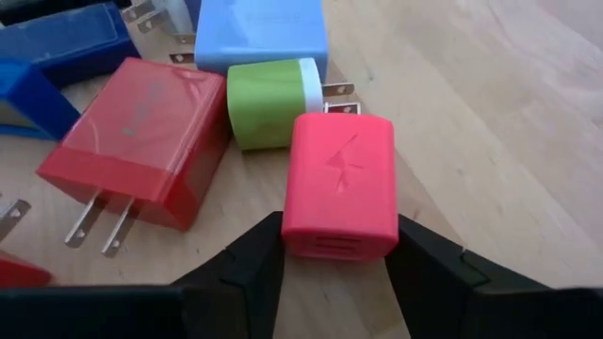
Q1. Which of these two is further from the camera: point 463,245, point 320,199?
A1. point 463,245

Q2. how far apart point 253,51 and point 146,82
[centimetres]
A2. 4.2 cm

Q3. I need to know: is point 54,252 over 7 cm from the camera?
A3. yes

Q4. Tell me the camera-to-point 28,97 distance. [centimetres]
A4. 11.1 cm or so.

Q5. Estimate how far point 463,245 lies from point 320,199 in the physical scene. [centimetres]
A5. Just about 6.6 cm.

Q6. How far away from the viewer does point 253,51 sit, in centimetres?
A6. Depth: 12.0 cm.

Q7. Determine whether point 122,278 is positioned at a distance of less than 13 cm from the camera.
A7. yes

